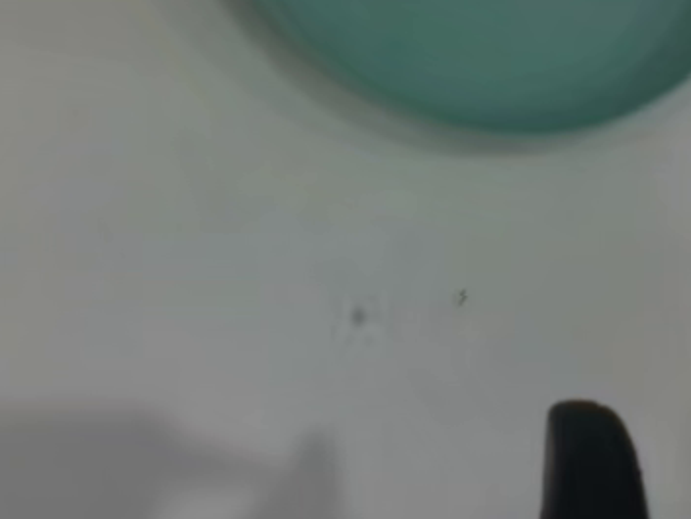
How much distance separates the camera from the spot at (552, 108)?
Approximately 15.5 in.
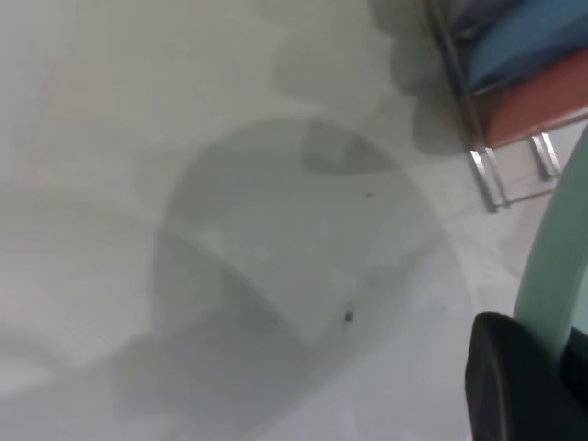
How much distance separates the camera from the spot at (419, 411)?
Approximately 10.9 in.
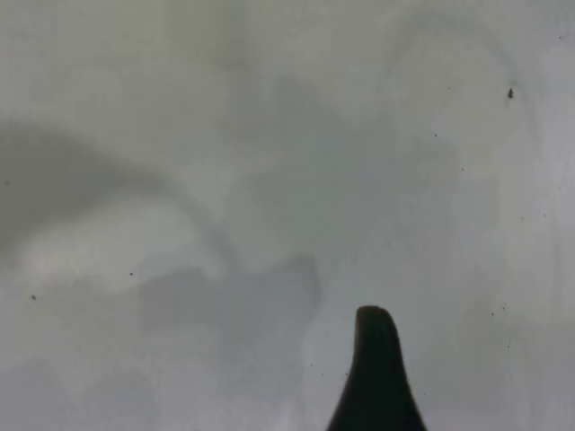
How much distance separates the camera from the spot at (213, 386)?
Approximately 7.0 in.
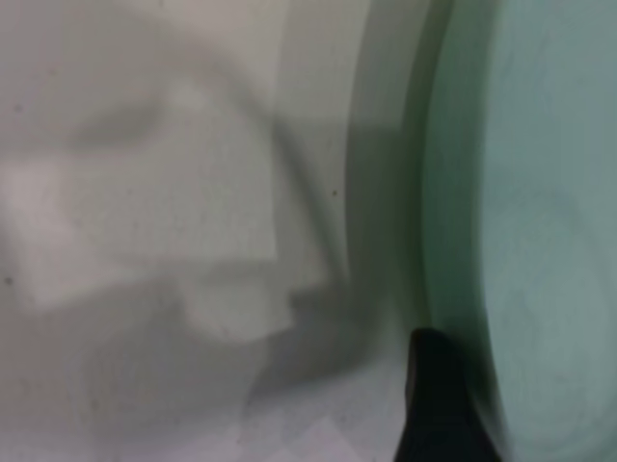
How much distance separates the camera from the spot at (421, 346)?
Approximately 4.6 in.
